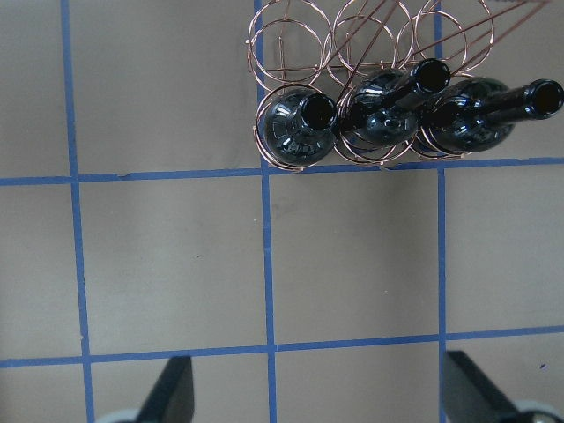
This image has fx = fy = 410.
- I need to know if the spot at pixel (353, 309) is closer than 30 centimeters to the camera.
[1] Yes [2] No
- 2
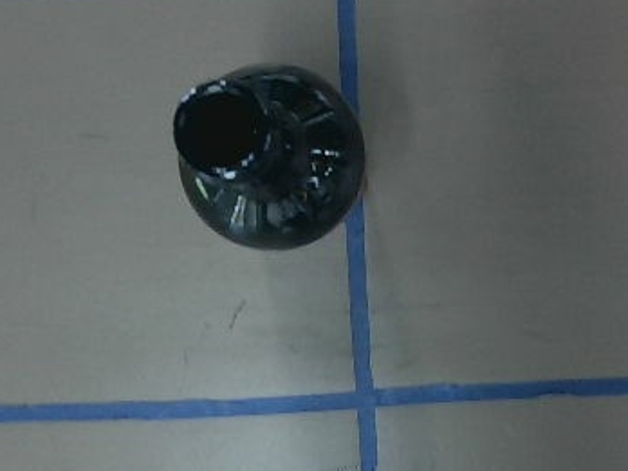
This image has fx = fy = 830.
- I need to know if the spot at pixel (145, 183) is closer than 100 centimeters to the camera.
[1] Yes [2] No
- 1
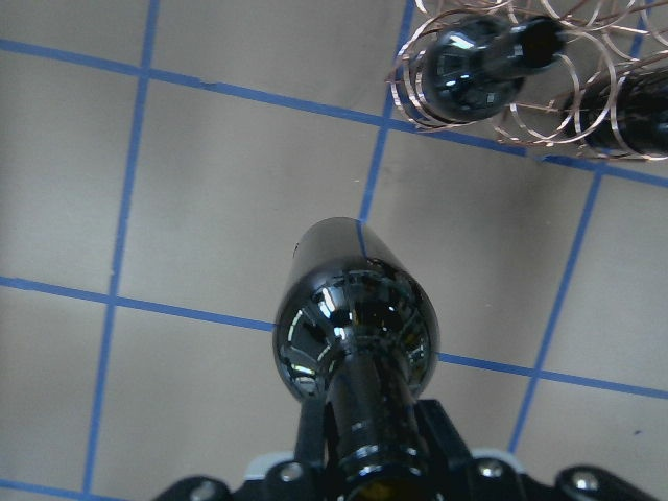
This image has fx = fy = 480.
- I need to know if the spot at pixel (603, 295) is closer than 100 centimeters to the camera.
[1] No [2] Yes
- 2
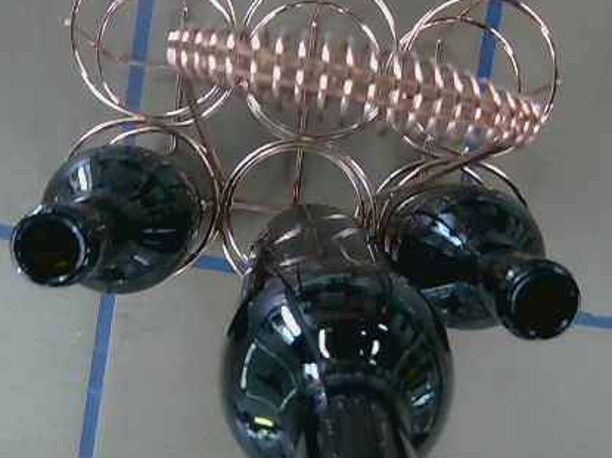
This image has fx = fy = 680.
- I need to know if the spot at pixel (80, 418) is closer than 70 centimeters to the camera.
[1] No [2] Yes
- 2
